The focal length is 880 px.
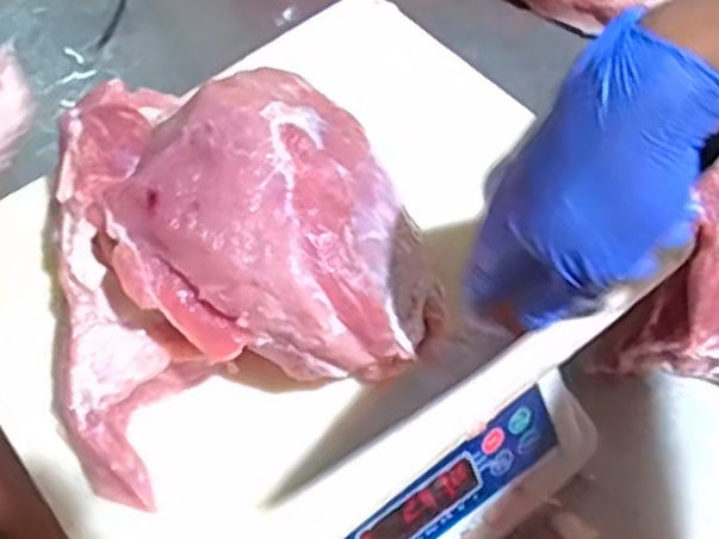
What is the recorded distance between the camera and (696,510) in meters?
0.615

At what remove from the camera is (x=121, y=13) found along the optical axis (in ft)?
3.007

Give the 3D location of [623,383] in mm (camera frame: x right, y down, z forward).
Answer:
(196, 85, 657)

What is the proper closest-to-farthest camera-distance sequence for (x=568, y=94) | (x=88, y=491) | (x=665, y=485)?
(x=568, y=94) < (x=88, y=491) < (x=665, y=485)

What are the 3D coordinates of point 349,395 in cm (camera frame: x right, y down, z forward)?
(-0.5, 6.7, 46.6)

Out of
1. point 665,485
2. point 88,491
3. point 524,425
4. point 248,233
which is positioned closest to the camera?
point 248,233

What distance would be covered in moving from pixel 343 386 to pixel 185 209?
5.19 inches

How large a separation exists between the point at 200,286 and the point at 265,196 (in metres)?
0.052

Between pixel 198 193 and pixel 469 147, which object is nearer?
pixel 198 193

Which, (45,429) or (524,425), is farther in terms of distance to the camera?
(524,425)

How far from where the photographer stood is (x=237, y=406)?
472 millimetres

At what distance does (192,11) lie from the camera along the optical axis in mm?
953

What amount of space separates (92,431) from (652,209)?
0.967 feet

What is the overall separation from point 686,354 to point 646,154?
1.307ft

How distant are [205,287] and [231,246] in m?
0.024

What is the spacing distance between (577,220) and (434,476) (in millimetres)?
269

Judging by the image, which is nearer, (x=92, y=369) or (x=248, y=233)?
(x=248, y=233)

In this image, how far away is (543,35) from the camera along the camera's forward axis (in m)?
0.888

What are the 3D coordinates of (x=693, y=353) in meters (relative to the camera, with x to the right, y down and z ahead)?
(0.244, 0.061, 0.645)

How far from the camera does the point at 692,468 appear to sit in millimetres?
634

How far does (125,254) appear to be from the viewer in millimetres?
420

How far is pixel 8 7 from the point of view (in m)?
0.945

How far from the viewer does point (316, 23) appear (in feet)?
2.203
